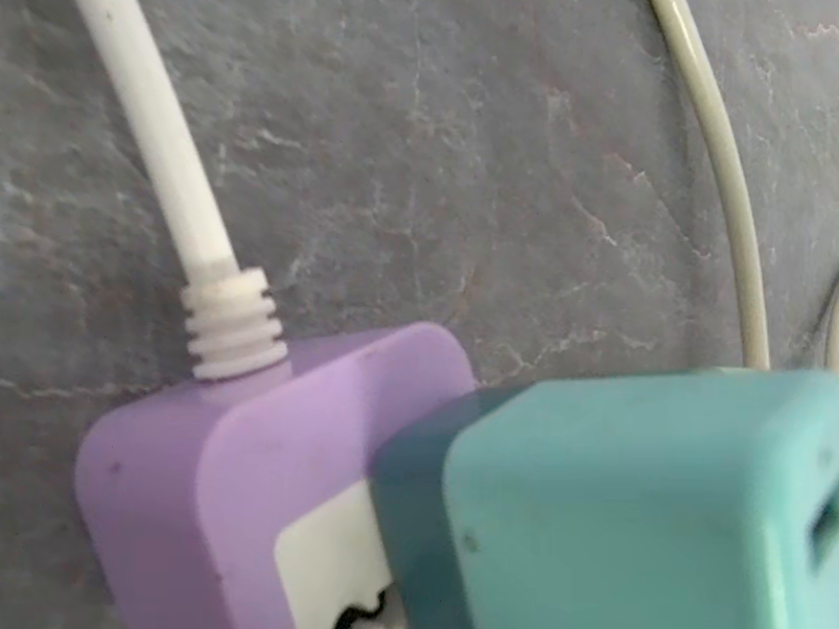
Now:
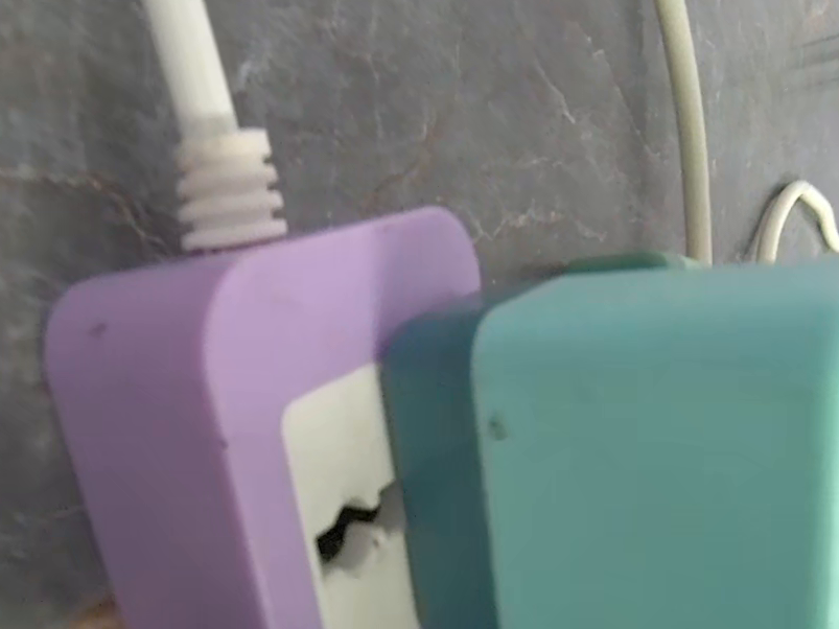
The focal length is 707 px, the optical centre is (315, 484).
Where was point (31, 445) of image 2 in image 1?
[111, 612]
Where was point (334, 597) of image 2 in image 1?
moved
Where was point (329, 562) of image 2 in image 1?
moved
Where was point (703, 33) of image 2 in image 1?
[754, 131]
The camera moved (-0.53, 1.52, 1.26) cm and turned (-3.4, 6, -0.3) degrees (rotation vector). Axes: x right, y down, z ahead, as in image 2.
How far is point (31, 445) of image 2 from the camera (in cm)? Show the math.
In image 1: (111, 612)
Lens distortion: small
Without the rotation = (111, 612) rotated by (3.4, -6, 0.3) degrees = (30, 572)
Parallax in y = 572 - 445 = 127 px
Pixels from centre = 572 - 484 = 88 px
Depth = (focal length * move down - pixels from centre * move ahead) / parallax = (707 * 1.52 - 88 * 1.26) / 127 = (1074.64 - 110.88) / 127 = 963.76 / 127 = 7.6 cm
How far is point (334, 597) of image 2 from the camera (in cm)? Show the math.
In image 1: it moved, so can't triangulate
Depth by eye ≈ 8.0 cm
